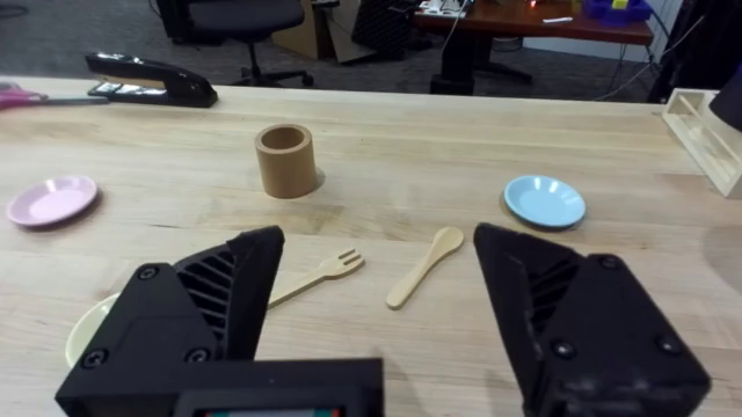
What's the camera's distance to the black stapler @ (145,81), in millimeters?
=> Somewhere near 597 millimeters.
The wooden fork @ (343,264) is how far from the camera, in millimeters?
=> I'd estimate 376 millimeters.
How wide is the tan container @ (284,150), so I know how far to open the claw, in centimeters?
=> Something like 5.5 centimeters.
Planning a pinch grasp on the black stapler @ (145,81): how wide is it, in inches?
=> I'd say 2.3 inches.
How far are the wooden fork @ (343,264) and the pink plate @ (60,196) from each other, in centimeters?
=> About 31.5 centimeters apart.
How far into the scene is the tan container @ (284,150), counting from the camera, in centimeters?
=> The depth is 45.3 centimeters.
